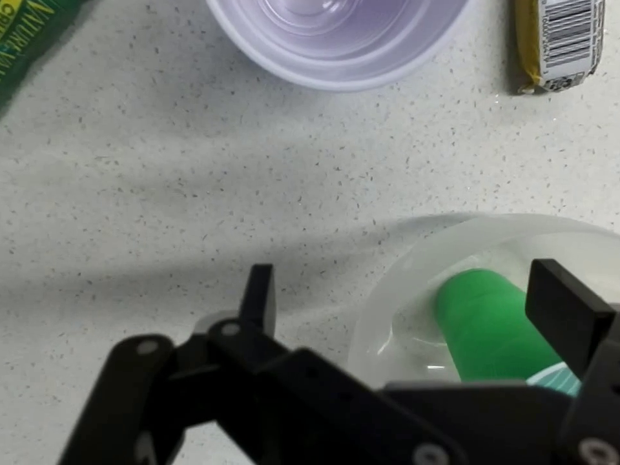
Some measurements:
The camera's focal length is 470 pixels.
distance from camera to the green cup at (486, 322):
28.4 centimetres
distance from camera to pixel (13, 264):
29.8 centimetres
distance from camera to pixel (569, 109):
29.4 centimetres
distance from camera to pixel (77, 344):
32.6 centimetres
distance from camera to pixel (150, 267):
30.9 centimetres
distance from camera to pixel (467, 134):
29.4 centimetres
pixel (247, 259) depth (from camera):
31.4 centimetres
